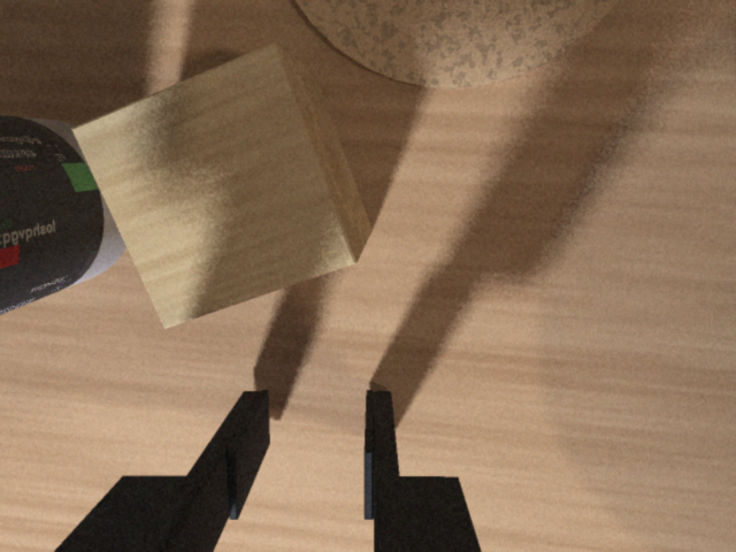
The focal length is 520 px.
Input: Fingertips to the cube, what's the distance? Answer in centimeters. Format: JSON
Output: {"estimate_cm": 8.0}
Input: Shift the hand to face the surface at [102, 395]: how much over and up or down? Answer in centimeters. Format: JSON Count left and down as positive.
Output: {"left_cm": 6.7, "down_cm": -0.3}
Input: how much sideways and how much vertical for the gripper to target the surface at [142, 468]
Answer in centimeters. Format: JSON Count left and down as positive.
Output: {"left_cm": 5.7, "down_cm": 2.2}
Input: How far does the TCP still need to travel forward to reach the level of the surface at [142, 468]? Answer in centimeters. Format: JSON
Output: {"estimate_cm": 1.0}
